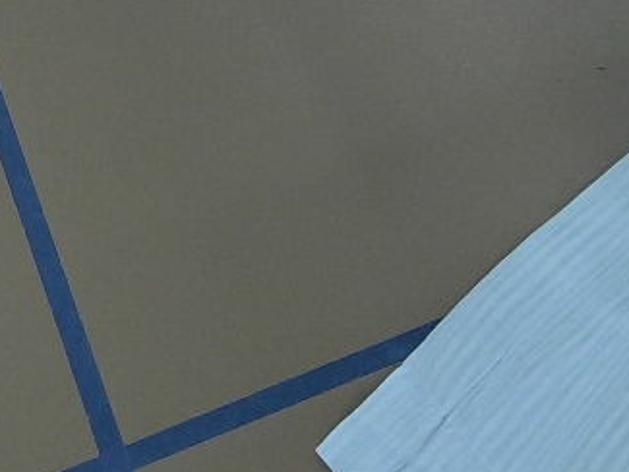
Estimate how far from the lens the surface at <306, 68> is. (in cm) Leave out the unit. 40.1
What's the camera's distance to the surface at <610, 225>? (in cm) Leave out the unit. 39.3
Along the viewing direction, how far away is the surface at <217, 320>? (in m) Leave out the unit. 0.368
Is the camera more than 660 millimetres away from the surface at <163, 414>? No.
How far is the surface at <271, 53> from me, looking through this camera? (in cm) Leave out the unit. 40.1
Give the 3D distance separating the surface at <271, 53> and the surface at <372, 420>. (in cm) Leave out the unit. 16.5
